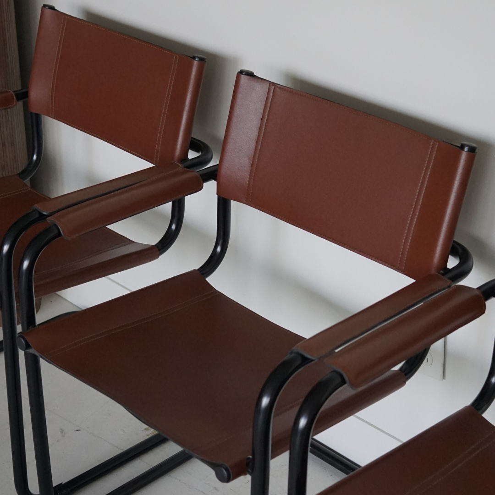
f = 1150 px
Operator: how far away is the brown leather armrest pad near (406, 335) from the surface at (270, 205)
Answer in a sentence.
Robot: Going straight from the surface at (270, 205) to the brown leather armrest pad near (406, 335) covers 0.55 m.
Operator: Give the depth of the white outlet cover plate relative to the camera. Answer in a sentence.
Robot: In camera coordinates, the white outlet cover plate has a depth of 2.24 m.
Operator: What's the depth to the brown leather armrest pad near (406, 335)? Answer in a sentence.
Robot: The brown leather armrest pad near (406, 335) has a depth from the camera of 1.72 m.
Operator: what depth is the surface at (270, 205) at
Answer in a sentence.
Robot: By my estimate, the surface at (270, 205) is 2.18 m from the camera.
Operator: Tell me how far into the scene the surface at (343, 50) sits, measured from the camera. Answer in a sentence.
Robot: The surface at (343, 50) has a depth from the camera of 2.14 m.
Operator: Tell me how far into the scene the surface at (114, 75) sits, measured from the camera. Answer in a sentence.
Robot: Looking through the camera, the surface at (114, 75) is about 2.40 m away.
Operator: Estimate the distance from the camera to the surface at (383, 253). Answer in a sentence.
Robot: Measured from the camera, the surface at (383, 253) is 2.03 m away.
